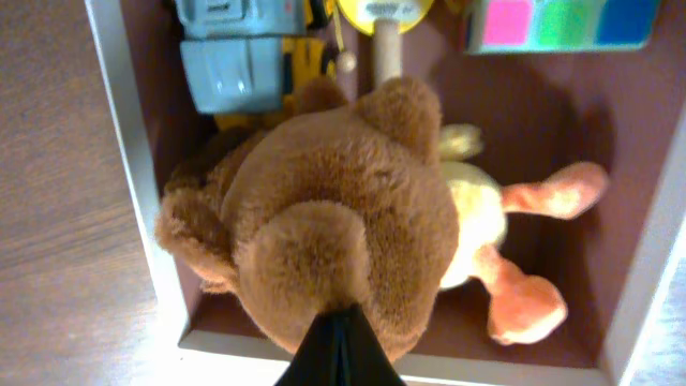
Compute the norm of the vector from the surface at column 467, row 76 to the surface at column 655, row 278. (in cm) Tell me briefly. The surface at column 467, row 76 and the surface at column 655, row 278 are 12.1 cm apart.
How far into the scene is the surface at column 83, row 272, counting from the camera? (in cm) Tell me briefly. Looking through the camera, the surface at column 83, row 272 is about 28.2 cm away.
Tell me the distance from the viewpoint to the surface at column 155, row 150. (in cm) Tell me briefly. The camera sees the surface at column 155, row 150 at a depth of 13.7 cm.
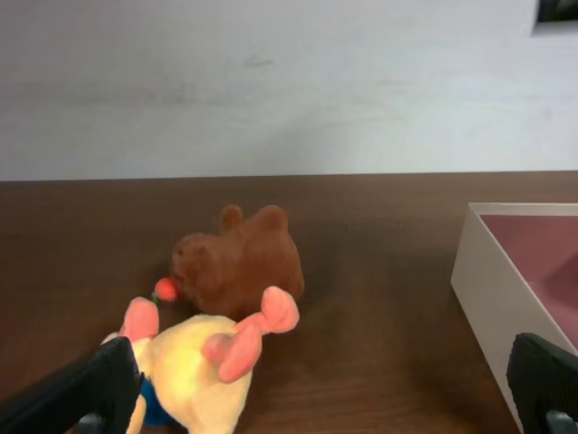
Compute the norm of the vector from the surface at column 441, row 83 to the surface at column 304, row 157. (in cm) Tell me briefly. The surface at column 441, row 83 and the surface at column 304, row 157 are 23.3 cm apart.
How far into the scene is the surface at column 536, row 188, counting from the camera? (in cm) Tell me briefly. Looking through the camera, the surface at column 536, row 188 is about 56.9 cm away.
Tell me the distance from the viewpoint to the surface at column 133, row 132. (in cm) Tell me briefly. The camera sees the surface at column 133, row 132 at a depth of 59.5 cm.
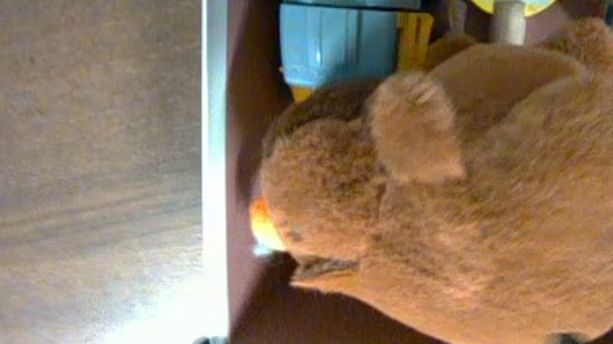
Compute the norm of the vector from the surface at column 244, row 203 to the surface at column 482, row 200. (in cm) Tell me briefly. The surface at column 244, row 203 and the surface at column 482, row 200 are 11.2 cm apart.
How far into the scene is the surface at column 90, row 253, counting from the camera? (in cm) Tell me briefly. Looking through the camera, the surface at column 90, row 253 is about 33.7 cm away.
Tell me the distance from the viewpoint to the surface at column 12, row 338. (in cm) Tell me briefly. The camera sees the surface at column 12, row 338 at a depth of 37.7 cm.
